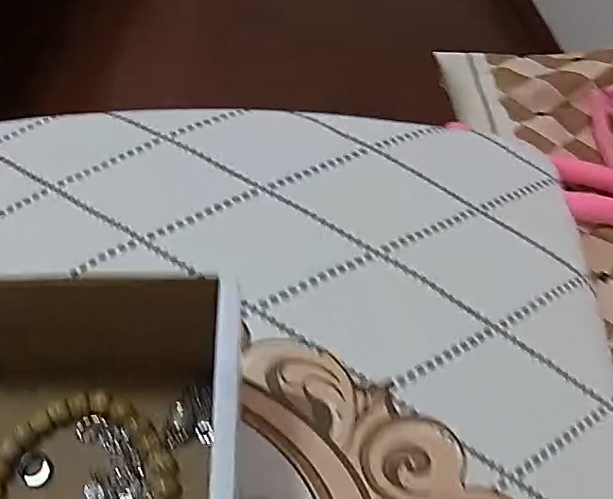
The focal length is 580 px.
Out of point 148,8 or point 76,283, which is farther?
point 148,8

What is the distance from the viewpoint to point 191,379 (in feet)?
0.72

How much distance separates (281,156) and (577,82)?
58.7 cm

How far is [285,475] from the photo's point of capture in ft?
0.67

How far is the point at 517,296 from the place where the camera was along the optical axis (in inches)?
10.37

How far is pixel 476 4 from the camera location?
52.91 inches

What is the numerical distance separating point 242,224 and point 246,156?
4.6 cm

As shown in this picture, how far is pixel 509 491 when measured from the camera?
0.21 metres

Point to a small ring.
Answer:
(34, 470)

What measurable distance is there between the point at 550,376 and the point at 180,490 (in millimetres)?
165

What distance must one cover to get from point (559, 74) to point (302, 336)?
66.0 cm

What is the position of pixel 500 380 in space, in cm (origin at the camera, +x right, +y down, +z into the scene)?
(8.4, 5.3, 23.7)

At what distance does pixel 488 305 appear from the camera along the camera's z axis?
25.9 centimetres

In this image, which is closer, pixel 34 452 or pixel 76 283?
pixel 76 283

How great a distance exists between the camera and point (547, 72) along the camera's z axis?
2.394 ft

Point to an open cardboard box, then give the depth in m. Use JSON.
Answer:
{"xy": [220, 482], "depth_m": 0.133}

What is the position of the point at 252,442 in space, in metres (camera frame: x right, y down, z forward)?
(-0.020, 0.073, 0.212)

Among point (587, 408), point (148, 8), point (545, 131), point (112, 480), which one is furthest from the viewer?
point (148, 8)

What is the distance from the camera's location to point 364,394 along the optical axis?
228mm
